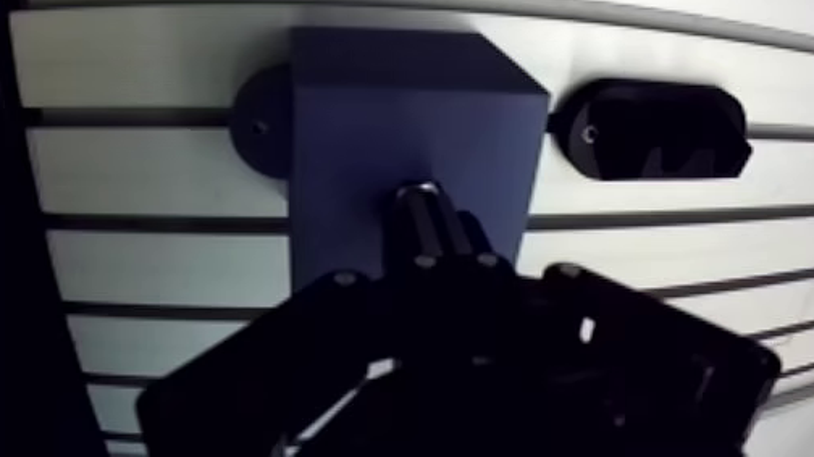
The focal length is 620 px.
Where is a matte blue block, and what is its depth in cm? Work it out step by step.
Position in the image: (422, 110)
Endpoints: (293, 158), (537, 160)
Span in pixels = sqrt((537 - 293)^2 + (160 - 158)^2) = 244 px
Real span ≈ 7.4 cm
Distance from the camera = focal length * real span / span in pixels = 620 * 7.4 / 244 = 18.8 cm
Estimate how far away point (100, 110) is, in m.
0.247
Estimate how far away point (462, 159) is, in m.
0.178
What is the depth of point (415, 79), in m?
0.178
